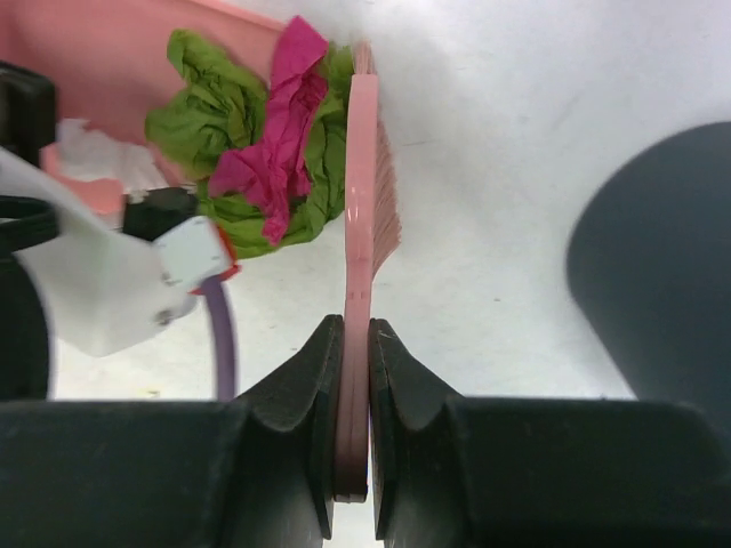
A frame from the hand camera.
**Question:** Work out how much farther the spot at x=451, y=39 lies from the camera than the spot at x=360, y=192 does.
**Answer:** 7.7 centimeters

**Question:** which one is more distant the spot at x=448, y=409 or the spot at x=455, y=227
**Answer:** The spot at x=455, y=227

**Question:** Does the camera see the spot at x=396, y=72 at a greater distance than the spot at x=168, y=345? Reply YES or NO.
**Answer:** NO

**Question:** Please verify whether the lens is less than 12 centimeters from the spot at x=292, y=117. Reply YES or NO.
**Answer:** NO

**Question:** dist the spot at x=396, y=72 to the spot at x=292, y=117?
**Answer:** 5.8 centimeters

